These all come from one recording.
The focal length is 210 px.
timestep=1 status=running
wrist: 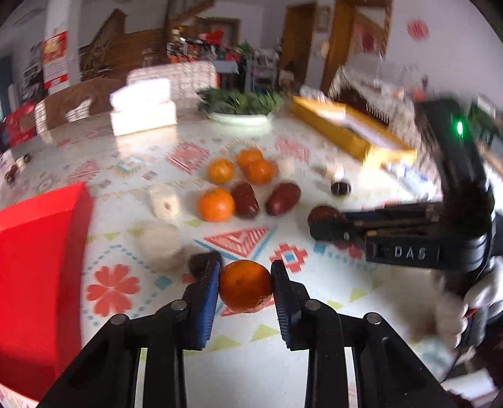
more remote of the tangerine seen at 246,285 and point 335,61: Point 335,61
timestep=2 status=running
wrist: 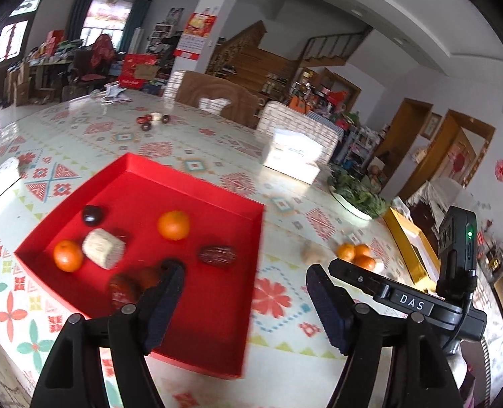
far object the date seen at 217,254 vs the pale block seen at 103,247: The date
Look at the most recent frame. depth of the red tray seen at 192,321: 16 centimetres
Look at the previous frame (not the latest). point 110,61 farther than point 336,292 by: 215 centimetres
